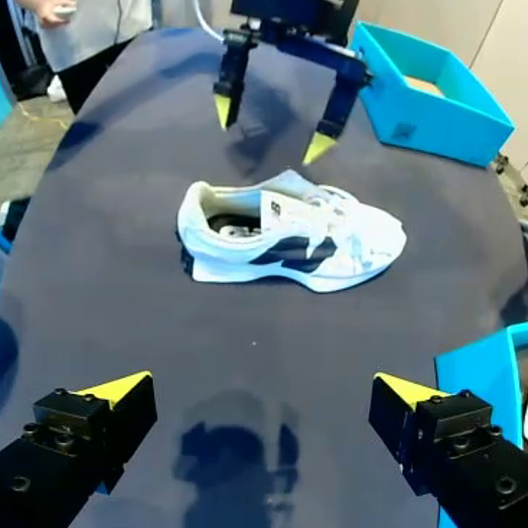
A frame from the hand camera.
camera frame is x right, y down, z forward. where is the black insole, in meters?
(-0.057, -0.058, 0.363)
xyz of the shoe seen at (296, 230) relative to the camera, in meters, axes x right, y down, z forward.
(0.033, -0.039, 0.309)
